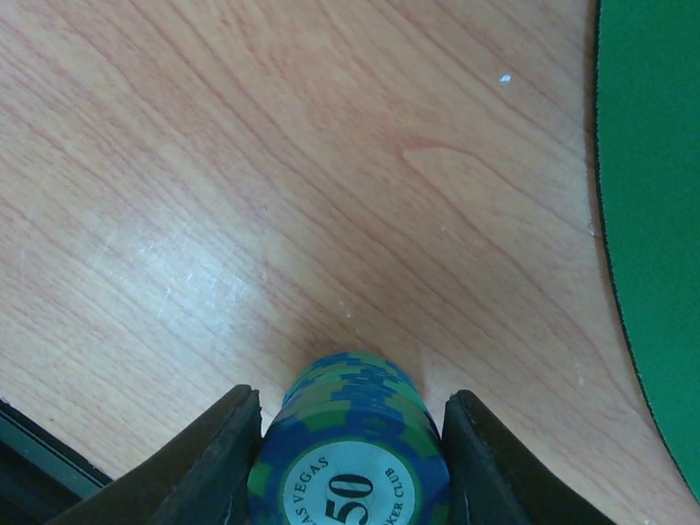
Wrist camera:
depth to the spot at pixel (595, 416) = 0.12 m.
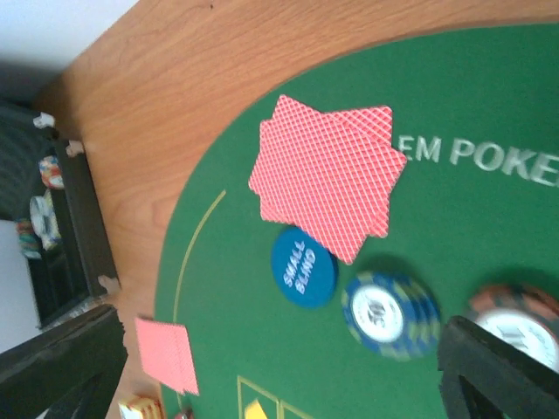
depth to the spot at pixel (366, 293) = 0.17 m.
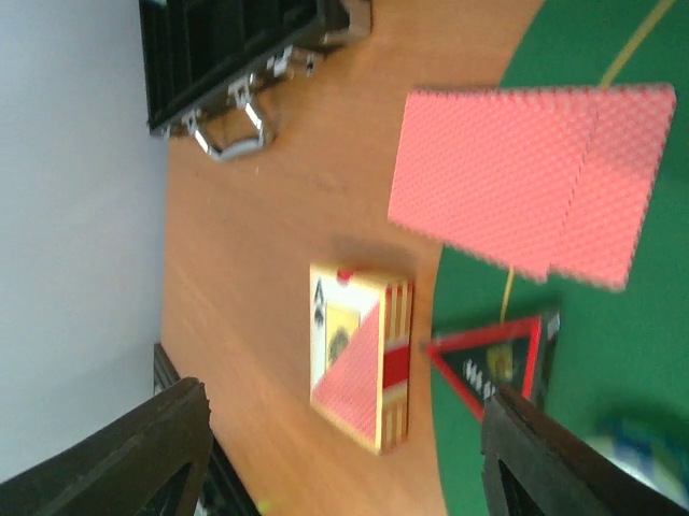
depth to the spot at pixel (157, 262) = 0.58 m.
